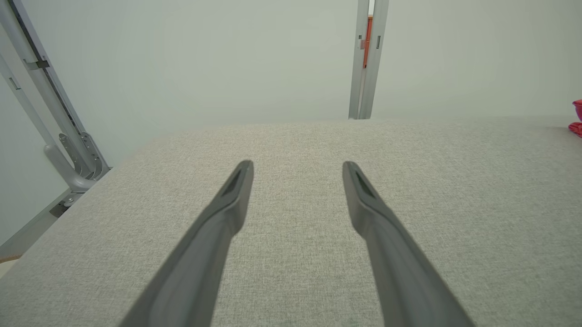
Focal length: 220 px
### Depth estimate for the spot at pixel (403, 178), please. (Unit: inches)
It's about 11.2 in away.

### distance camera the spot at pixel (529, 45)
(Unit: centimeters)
It's roughly 64.0 cm from the lens.

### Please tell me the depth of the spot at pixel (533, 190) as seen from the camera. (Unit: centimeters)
Depth: 25.5 cm.

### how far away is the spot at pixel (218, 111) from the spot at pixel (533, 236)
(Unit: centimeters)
It's about 78.4 cm.

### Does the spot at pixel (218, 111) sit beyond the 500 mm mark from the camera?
yes

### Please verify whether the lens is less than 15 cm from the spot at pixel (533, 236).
no

